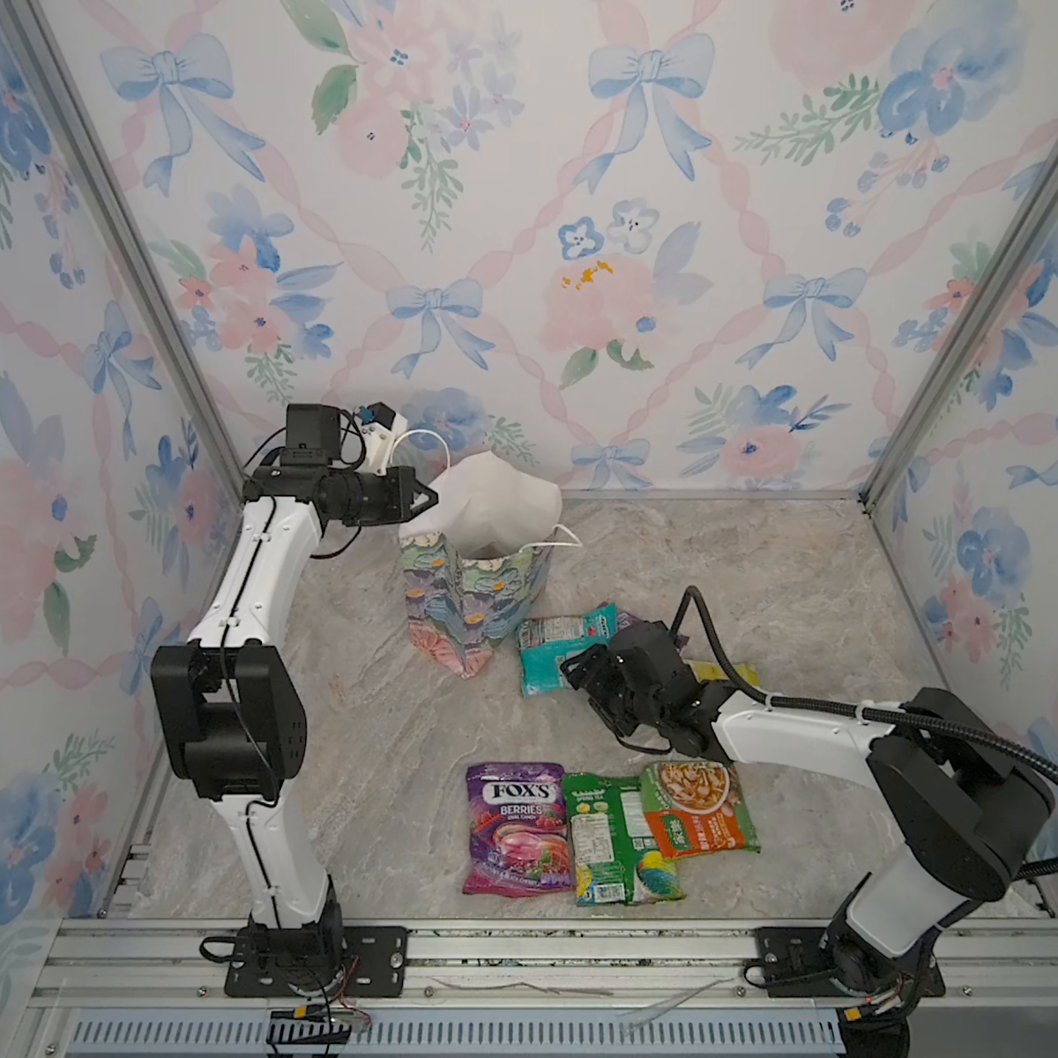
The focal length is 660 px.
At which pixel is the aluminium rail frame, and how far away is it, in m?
(471, 991), 0.741 m
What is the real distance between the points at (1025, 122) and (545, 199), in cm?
58.7
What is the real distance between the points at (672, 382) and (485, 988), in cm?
90.2
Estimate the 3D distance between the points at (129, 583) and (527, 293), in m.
0.704
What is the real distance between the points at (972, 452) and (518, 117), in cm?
82.7
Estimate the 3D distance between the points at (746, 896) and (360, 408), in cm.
75.8
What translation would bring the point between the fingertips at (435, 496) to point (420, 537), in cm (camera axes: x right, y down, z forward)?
-1.0, 5.7, -6.1
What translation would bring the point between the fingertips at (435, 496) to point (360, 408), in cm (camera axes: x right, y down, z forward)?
-7.9, -9.7, -9.1
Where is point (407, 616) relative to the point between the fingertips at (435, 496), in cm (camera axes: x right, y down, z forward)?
-4.8, 16.7, 6.7
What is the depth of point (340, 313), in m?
0.998
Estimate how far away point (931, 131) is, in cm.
81.0
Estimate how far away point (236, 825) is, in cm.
56.2
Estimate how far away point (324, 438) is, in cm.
72.1
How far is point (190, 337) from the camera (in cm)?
101.7
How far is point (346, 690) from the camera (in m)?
0.979
